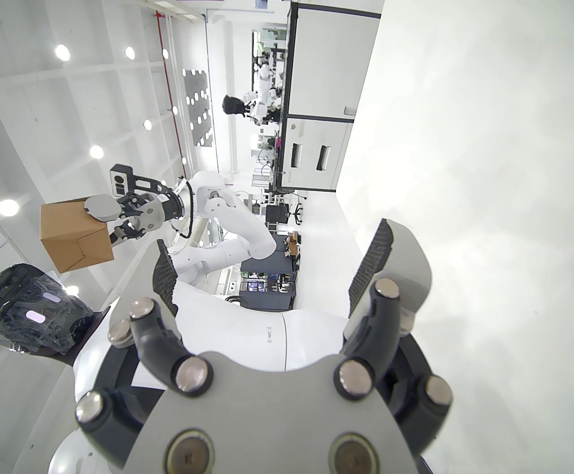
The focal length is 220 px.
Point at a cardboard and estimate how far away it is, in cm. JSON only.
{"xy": [74, 239], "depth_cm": 31.5}
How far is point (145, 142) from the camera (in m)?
5.271
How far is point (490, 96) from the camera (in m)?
0.236
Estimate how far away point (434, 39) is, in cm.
32.8
